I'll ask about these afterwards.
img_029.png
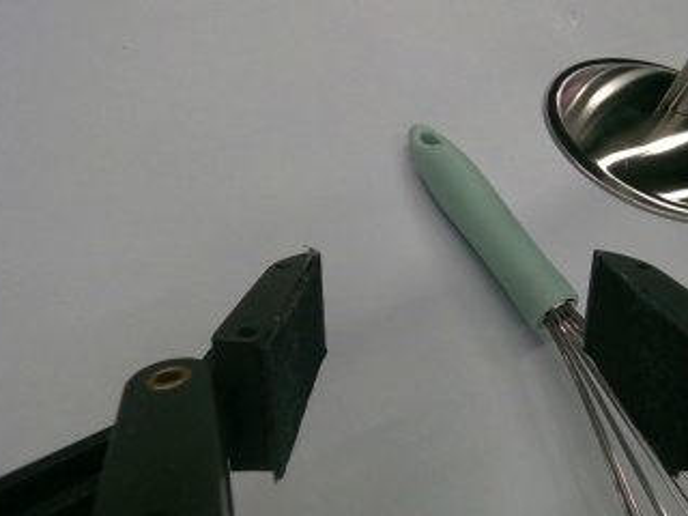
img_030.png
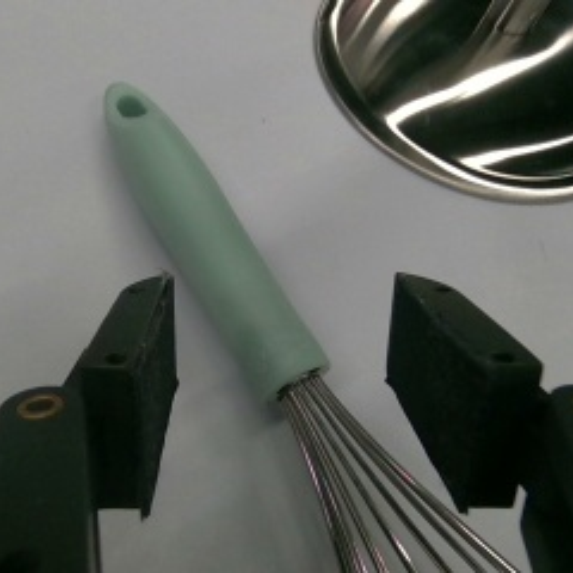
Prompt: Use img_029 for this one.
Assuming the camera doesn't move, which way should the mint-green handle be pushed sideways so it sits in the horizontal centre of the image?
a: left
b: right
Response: a

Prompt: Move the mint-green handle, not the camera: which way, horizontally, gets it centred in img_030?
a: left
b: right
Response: b

